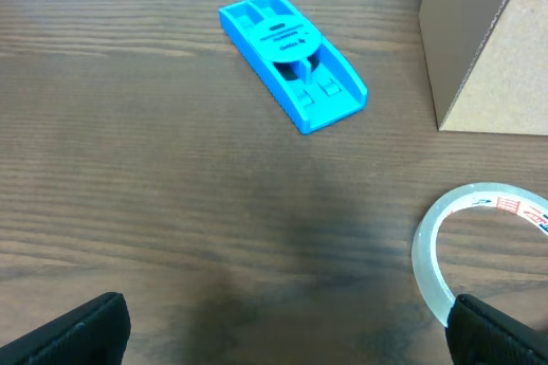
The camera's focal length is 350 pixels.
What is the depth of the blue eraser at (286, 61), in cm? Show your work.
True size ≈ 5.3 cm
Edges: (262, 80), (322, 35)
Apparent size = sqrt((322 - 262)^2 + (80 - 35)^2) = 75 px
Depth = focal length * true size / apparent size = 350 * 5.3 / 75 = 24.7 cm
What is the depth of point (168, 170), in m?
0.223
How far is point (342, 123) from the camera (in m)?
0.238
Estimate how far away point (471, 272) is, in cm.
18.2
